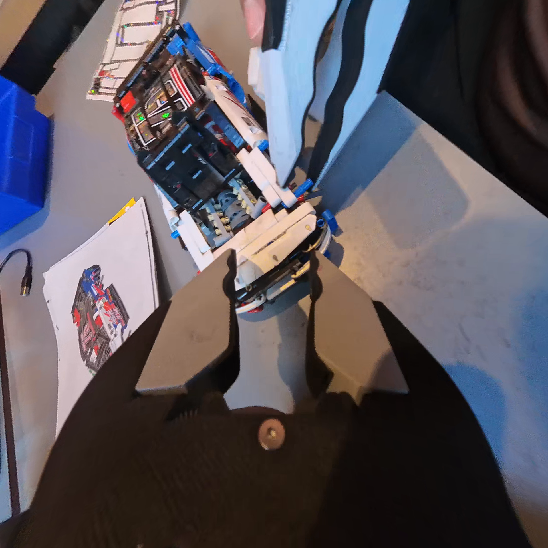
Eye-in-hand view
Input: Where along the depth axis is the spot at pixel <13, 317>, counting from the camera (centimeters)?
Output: About 35.8 cm
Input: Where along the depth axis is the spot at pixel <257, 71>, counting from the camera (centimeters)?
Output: About 13.9 cm
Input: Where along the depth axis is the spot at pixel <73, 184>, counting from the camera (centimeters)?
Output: About 35.2 cm
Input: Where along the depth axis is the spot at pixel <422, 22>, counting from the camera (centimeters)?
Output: About 26.3 cm
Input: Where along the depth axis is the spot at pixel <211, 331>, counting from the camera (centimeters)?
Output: About 7.9 cm
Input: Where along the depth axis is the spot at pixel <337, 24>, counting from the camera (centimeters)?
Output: About 13.4 cm
